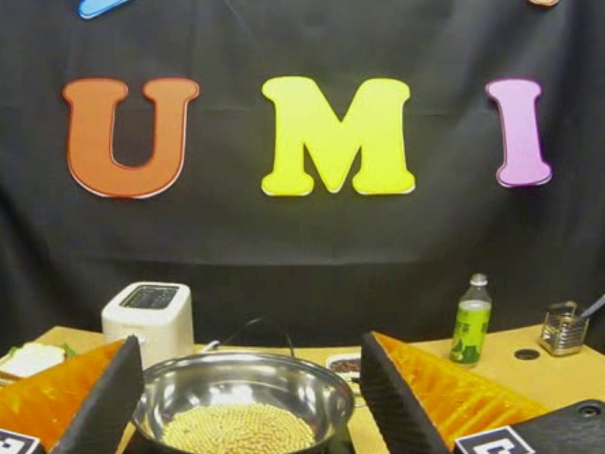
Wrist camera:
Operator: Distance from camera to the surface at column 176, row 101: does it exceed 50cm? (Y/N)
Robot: Y
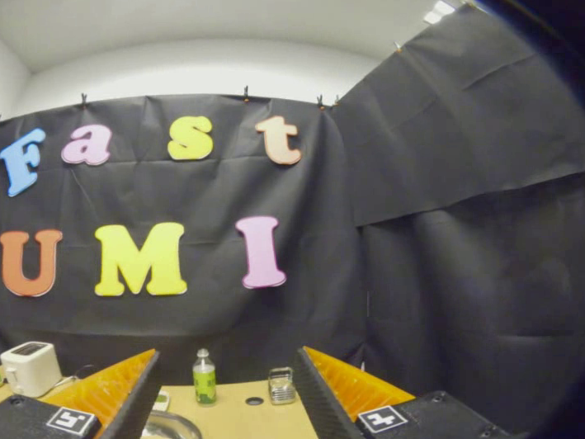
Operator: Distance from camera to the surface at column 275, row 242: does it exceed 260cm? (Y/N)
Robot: N
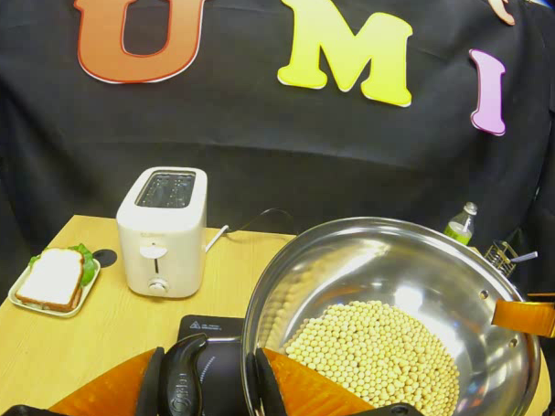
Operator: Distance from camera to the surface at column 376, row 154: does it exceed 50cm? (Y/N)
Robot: Y
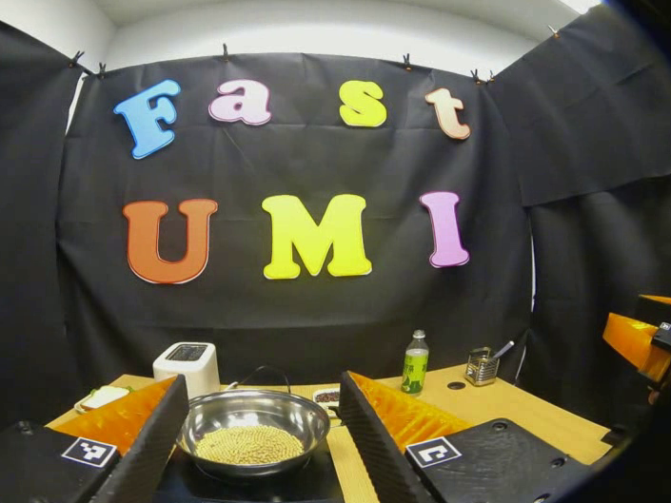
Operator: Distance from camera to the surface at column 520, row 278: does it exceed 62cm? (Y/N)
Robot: Y
